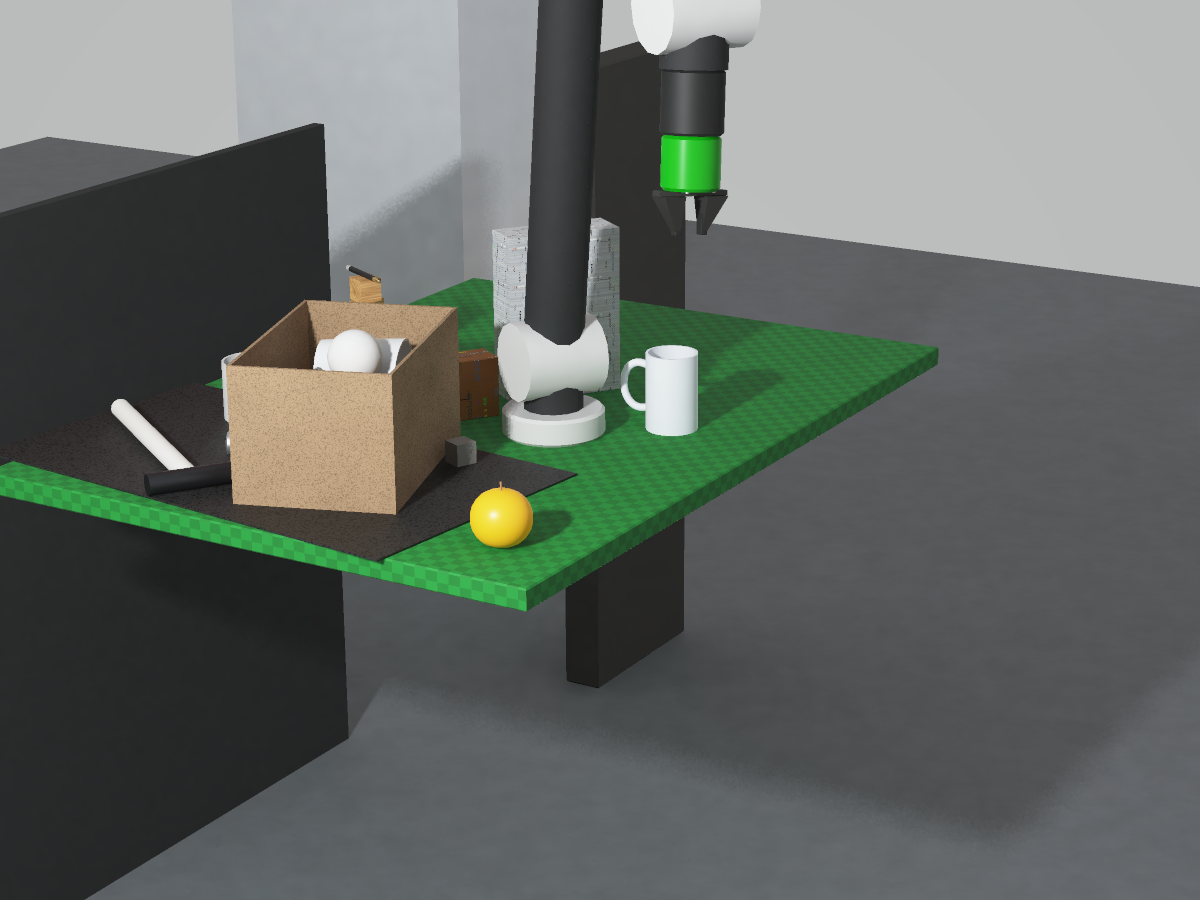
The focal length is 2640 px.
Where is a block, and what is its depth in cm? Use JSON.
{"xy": [460, 451], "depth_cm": 324.4}
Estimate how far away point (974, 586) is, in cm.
521.4
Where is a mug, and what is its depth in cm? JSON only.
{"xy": [667, 389], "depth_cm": 334.9}
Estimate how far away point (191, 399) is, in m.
3.522
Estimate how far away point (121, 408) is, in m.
3.409
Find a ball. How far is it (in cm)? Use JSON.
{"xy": [354, 352], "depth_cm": 318.7}
